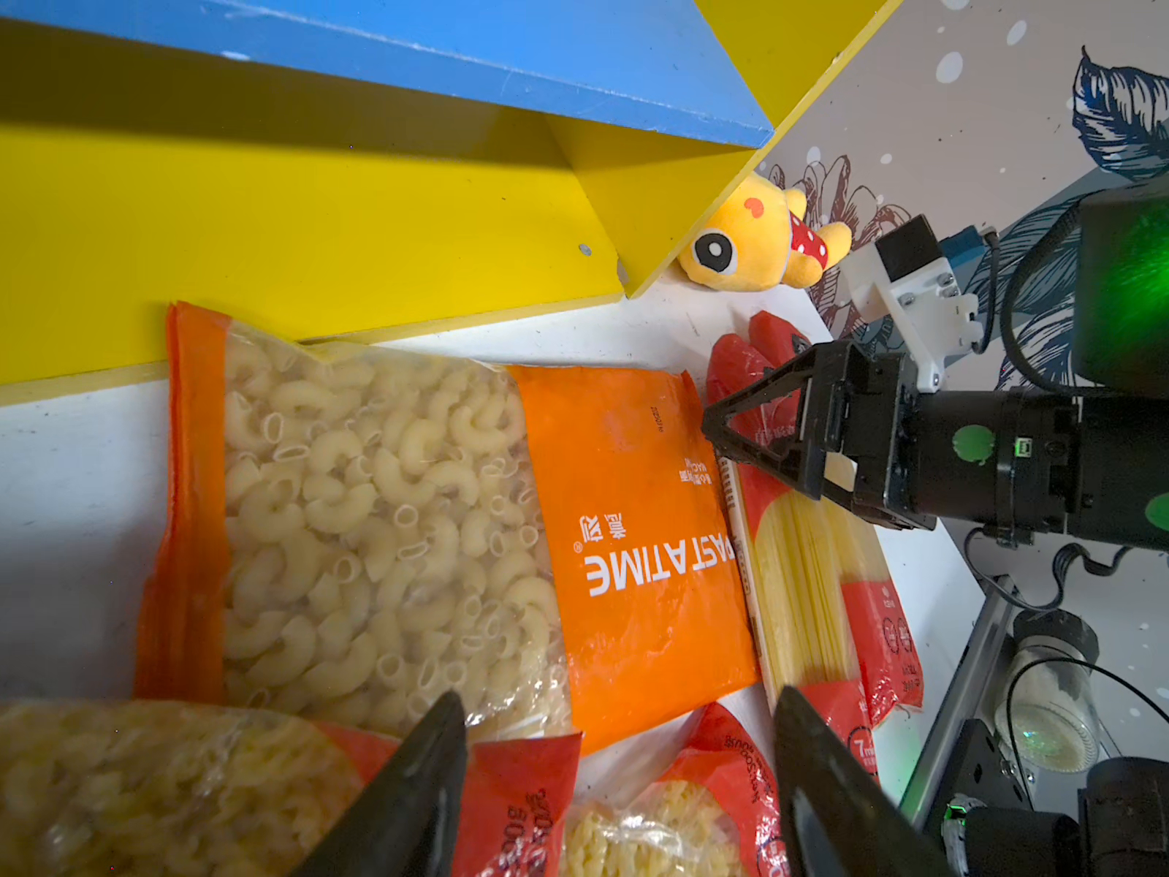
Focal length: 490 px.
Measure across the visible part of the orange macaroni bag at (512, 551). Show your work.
Real size: about 25.3 cm
Edge pixels: (169, 502), (739, 584)
Size in the image = sqrt((739 - 169)^2 + (584 - 502)^2) = 576 px
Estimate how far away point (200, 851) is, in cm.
10.7
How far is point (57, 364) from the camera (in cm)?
17.0
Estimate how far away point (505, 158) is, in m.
0.341
